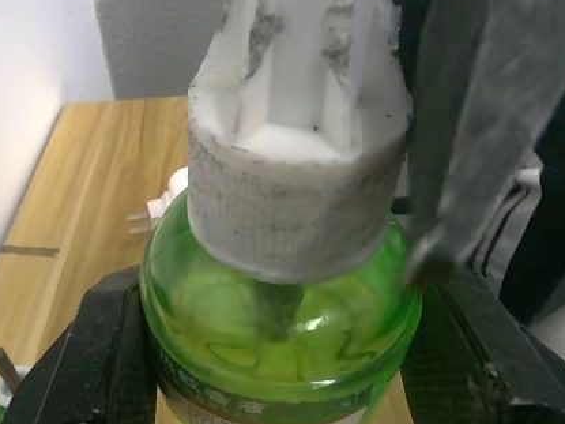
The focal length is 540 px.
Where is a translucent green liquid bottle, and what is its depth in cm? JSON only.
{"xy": [279, 355], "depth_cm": 6.8}
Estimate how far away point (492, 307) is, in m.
0.073
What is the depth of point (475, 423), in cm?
6.5
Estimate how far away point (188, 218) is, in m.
0.068
